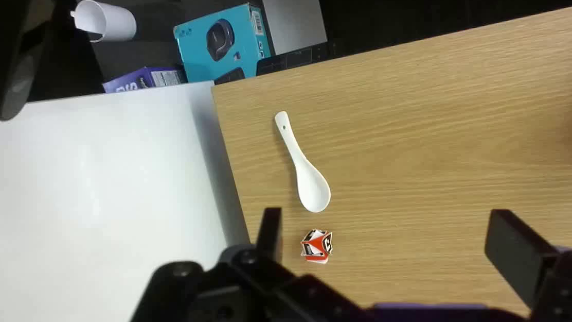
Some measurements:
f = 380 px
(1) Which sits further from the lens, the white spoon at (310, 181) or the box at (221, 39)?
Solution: That's the box.
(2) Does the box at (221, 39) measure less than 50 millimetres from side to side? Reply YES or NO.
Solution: NO
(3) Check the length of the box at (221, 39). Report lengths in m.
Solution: Roughly 0.171 metres at its longest.
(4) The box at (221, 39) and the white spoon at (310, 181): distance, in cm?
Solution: 35.8 centimetres
